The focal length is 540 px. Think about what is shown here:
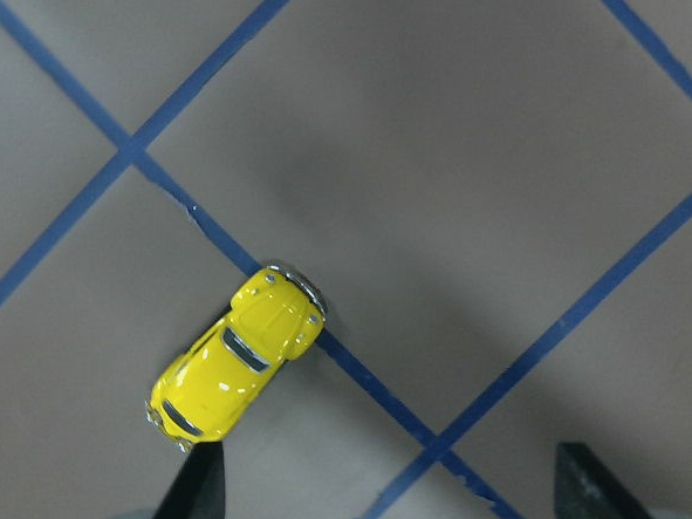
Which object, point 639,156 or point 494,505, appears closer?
point 639,156

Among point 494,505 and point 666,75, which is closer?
point 666,75

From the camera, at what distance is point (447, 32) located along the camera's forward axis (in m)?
0.294

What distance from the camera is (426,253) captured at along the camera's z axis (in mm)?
306

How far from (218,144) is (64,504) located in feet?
0.766

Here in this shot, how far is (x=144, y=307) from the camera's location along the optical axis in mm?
312

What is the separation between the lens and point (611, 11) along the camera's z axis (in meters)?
0.292

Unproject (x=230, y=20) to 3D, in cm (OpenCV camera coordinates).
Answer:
(-6.3, -13.0, 29.6)

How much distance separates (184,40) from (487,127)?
0.567ft

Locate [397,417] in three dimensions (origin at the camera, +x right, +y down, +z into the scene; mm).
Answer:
(30, 92, 315)

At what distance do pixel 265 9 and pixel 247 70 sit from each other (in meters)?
0.034

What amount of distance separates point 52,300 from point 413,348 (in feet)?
0.690

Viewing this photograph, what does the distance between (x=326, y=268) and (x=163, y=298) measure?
9.5cm

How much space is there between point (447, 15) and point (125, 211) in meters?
0.208

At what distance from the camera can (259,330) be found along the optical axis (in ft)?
0.919

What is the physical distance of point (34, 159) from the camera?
1.000 ft

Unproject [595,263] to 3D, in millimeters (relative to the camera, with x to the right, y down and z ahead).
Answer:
(139, 2, 304)

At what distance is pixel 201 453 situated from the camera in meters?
0.136

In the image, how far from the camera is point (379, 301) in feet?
1.014

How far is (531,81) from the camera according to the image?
29.6 centimetres
